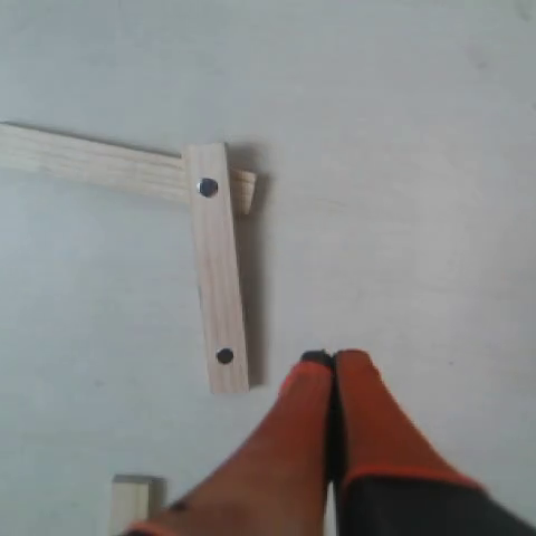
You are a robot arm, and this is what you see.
will need to grip the slat at (203, 161), how wide is it
(in metres)
0.017 m
How far is the slat at (203, 161) from where the picture was taken (metres)?
0.222 m
how long is the slat at (203, 161) actually, not in the image
(in metres)
0.107 m
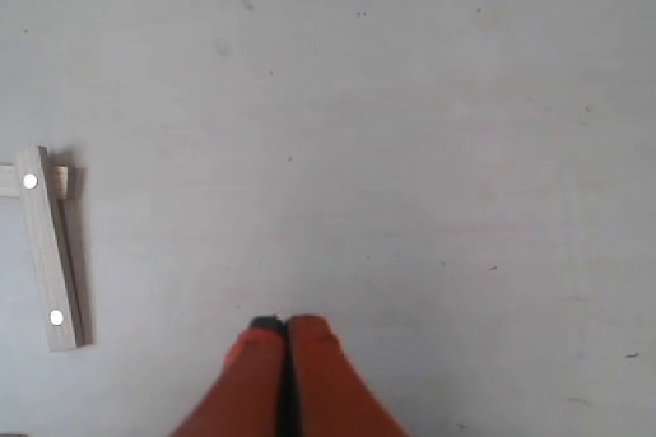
How far is the slat at (45, 224) from where the picture was taken (metres)?
0.337 m
